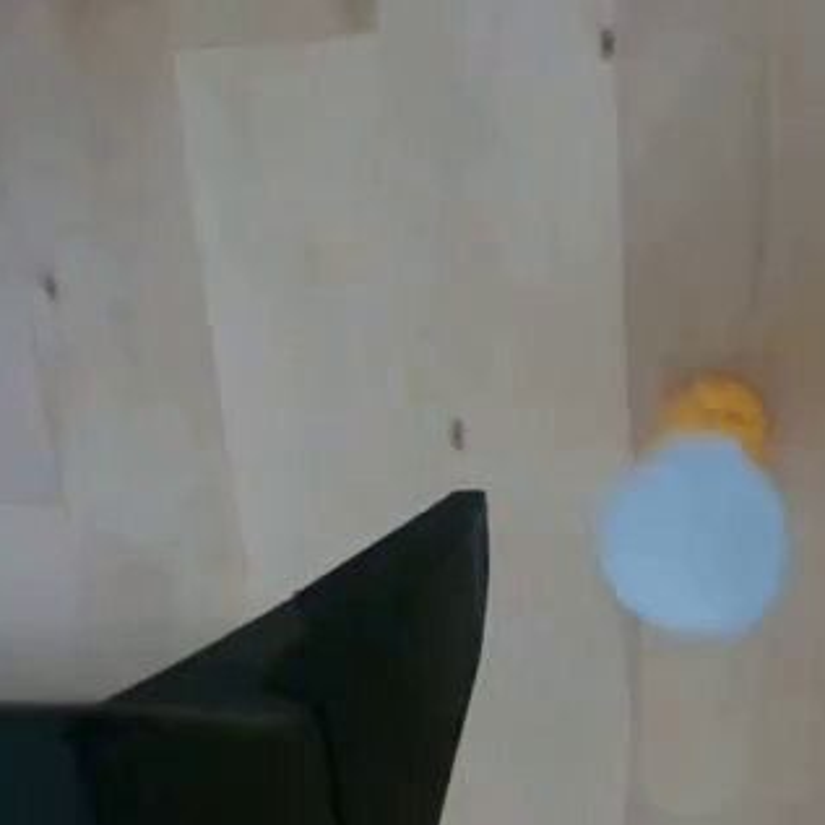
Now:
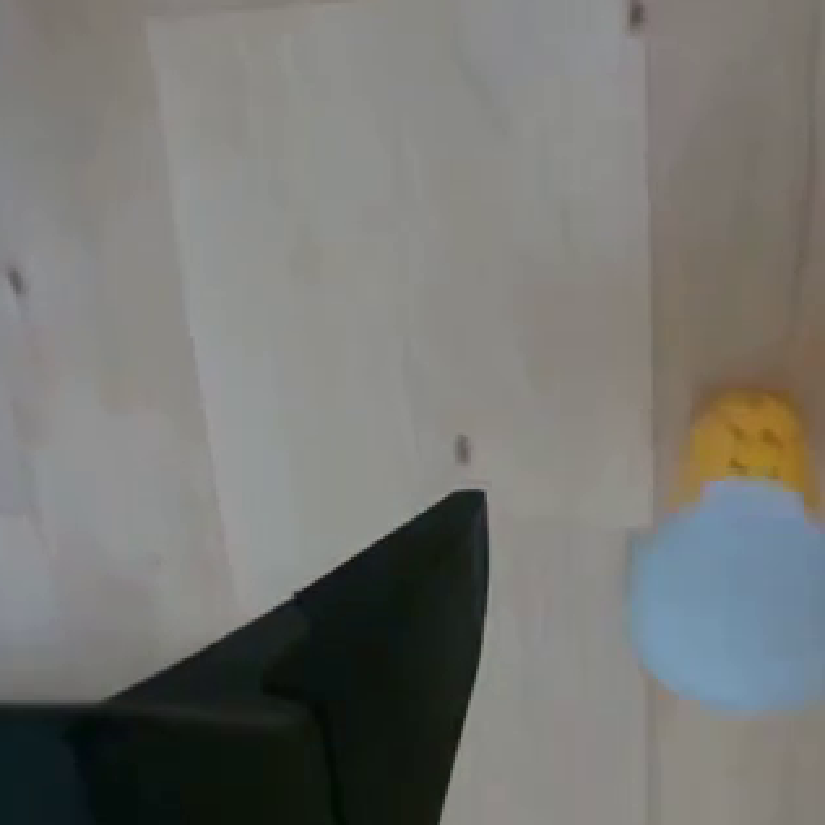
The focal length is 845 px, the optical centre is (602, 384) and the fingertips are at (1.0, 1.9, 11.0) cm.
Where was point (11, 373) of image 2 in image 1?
[43, 375]
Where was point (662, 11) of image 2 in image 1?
[632, 40]
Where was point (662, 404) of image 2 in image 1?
[636, 392]
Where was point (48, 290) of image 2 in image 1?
[77, 297]
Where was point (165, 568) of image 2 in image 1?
[184, 551]
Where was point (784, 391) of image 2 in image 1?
[745, 377]
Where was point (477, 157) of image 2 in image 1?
[469, 172]
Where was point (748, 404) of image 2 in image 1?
[713, 388]
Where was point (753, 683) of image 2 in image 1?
[710, 612]
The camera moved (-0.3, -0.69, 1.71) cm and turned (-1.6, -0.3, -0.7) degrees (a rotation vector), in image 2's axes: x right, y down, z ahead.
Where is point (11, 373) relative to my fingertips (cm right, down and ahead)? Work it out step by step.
Match in image 1: (43, 375)
Lens distortion: small
Without the rotation = (43, 375) rotated by (1.6, 0.3, 0.7) degrees = (49, 345)
Disparity in x = 49 − 11 = 38 px
Pixels from centre = 49 − 602 = -553 px
Depth = (focal length × move right − pixels from centre × move ahead) / disparity = (845 × (-0.3) − (-553) × 1.71) / 38 = (-253.5 − (-945.63)) / 38 = 692.13 / 38 = 18.2 cm
Right of the camera ≈ -12.9 cm
Down from the camera ≈ -0.2 cm
From the fingertips = (right, down, depth) − fingertips = (-12.9, -0.2, 18.2) − (1.0, 1.9, 11.0) = (-13.9, -2.1, 7.2) cm
Is that point where the fingertips would close? no
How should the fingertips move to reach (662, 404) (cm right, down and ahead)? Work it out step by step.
Match in image 1: (636, 392)
Lens distortion: small
Without the rotation = (636, 392) rotated by (1.6, 0.3, 0.7) degrees = (640, 369)
Disparity in y = 369 − 404 = -35 px
Pixels from centre = 369 − 384 = -15 px
Depth = (focal length × move down − pixels from centre × move ahead) / disparity = (845 × (-0.69) − (-15) × 1.71) / (-35) = (-583.05 − (-25.65)) / (-35) = -557.4 / (-35) = 15.9 cm
Right of the camera = (x − centre x) × depth / focal length = (662 − 602) × 15.9 / 845 = 1.1 cm
Down from the camera = (y − centre y) × depth / focal length = (404 − 384) × 15.9 / 845 = 0.4 cm
From the fingertips = (right, down, depth) − fingertips = (1.1, 0.4, 15.9) − (1.0, 1.9, 11.0) = (0.1, -1.5, 4.9) cm
Is that point where the fingertips would close? no
